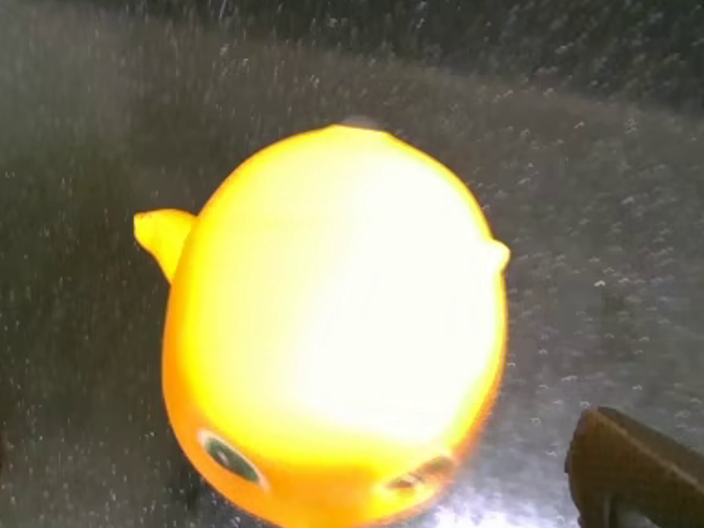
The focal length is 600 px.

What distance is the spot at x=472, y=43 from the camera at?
Roughly 25.6 cm.
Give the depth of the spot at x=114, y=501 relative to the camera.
Roughly 19.8 cm.
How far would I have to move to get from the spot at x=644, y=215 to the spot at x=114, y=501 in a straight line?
Roughly 22.2 cm.
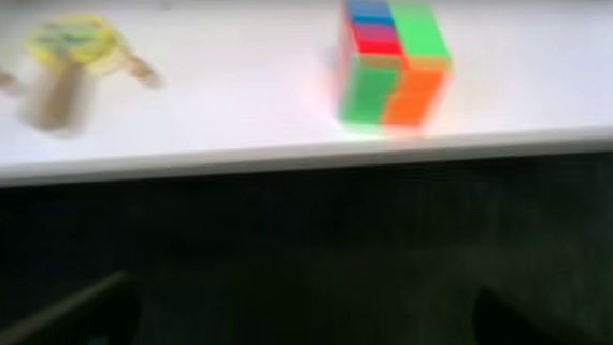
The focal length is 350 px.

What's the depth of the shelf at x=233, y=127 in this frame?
Roughly 21.1 cm.
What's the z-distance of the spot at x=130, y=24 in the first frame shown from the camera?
Roughly 24.3 cm.
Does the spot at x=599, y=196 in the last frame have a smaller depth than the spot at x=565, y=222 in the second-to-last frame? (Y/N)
N.
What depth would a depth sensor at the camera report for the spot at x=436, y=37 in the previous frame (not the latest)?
Roughly 25.5 cm.
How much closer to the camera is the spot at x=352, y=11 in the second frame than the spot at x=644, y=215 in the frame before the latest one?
4.2 cm.
